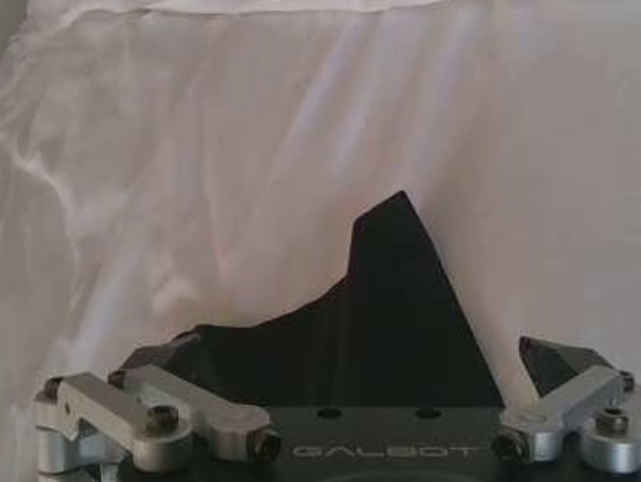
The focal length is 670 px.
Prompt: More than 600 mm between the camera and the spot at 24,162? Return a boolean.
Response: True

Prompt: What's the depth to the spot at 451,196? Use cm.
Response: It's 31.0 cm away.

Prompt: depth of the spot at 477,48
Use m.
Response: It's about 0.335 m away.

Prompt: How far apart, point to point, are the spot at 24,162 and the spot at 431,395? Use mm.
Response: Roughly 754 mm.

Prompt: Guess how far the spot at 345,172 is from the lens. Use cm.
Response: About 37.4 cm.

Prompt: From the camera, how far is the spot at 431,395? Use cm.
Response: About 26.8 cm from the camera.

